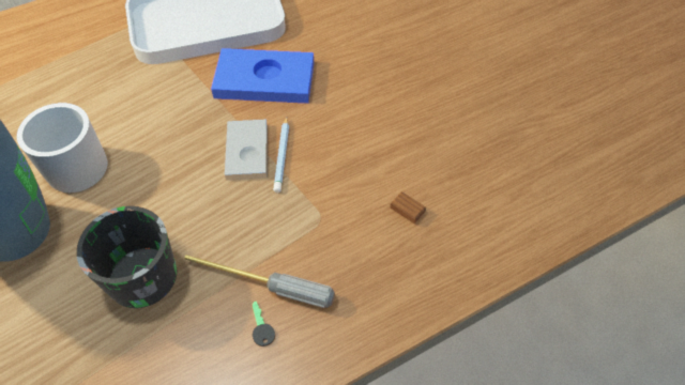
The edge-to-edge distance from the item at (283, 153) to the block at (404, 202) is 108 millimeters.
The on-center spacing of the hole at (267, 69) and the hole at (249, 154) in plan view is 115 millimeters.
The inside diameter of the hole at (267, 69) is 32 millimeters.
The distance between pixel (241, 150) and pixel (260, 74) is 113 millimeters.
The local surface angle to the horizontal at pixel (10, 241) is 81 deg.
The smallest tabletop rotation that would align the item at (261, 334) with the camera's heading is 8 deg.
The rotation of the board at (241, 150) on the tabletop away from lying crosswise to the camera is 86 deg.
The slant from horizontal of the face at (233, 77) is 0 deg.
